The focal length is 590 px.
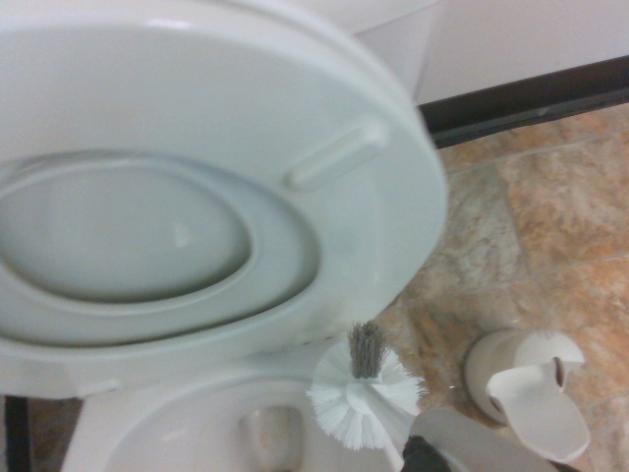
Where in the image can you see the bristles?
(354,426)

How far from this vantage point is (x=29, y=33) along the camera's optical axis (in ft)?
0.694

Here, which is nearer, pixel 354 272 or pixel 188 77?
pixel 188 77

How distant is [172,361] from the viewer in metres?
0.484

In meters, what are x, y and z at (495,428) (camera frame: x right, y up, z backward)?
(0.261, -0.289, -0.876)

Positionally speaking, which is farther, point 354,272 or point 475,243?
point 475,243

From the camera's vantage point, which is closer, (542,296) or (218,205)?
(218,205)

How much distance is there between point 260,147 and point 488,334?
28.47 inches

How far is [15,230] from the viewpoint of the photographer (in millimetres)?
326

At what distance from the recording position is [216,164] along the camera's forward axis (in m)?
0.288

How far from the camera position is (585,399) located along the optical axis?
0.875 metres

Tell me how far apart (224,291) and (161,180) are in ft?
0.395

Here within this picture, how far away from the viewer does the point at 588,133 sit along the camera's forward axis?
3.266ft

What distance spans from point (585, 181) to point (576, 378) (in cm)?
31.4

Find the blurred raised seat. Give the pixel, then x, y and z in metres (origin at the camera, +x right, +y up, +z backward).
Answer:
[216, 196], at (-0.054, 0.018, -0.326)

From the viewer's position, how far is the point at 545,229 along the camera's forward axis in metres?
0.956

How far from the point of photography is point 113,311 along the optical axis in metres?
0.406

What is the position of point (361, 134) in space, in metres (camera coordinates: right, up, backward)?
(0.021, 0.045, -0.278)

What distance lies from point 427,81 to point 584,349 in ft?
1.510
